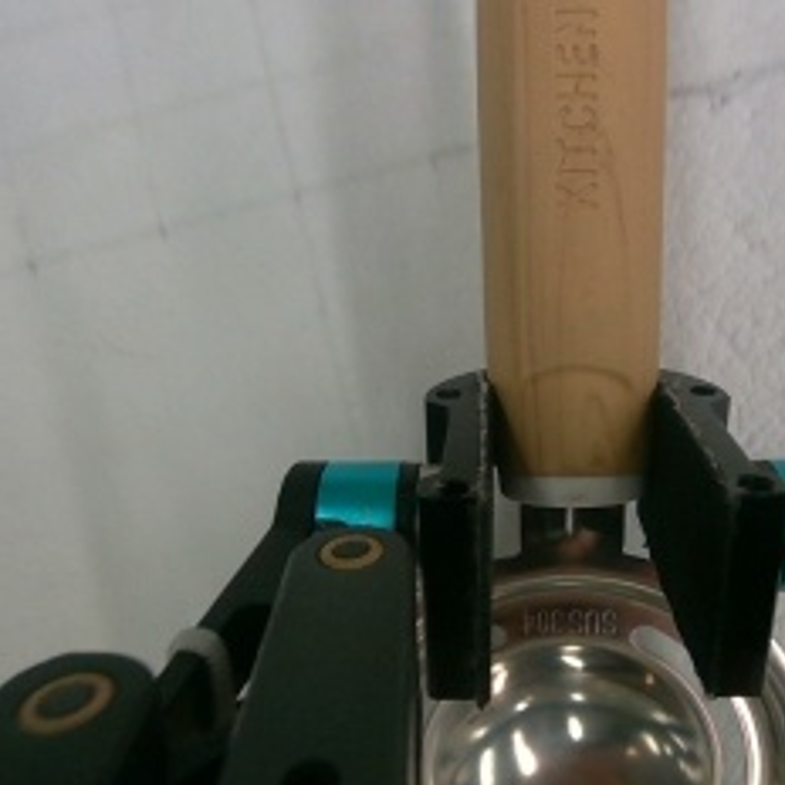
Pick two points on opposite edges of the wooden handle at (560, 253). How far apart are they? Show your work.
Physical size ≈ 2.2 cm
Edges: (485, 253), (661, 253)
Size in pixels = 661 − 485 = 176 px
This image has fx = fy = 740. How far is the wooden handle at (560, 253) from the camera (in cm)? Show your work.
Depth = focal length × physical size / size in pixels = 740 × 2.2 / 176 = 9.3 cm
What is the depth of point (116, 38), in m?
0.126
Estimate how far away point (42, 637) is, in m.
0.123
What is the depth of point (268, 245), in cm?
12.3
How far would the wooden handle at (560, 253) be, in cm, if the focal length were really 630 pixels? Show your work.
Depth = focal length × physical size / size in pixels = 630 × 2.2 / 176 = 7.9 cm
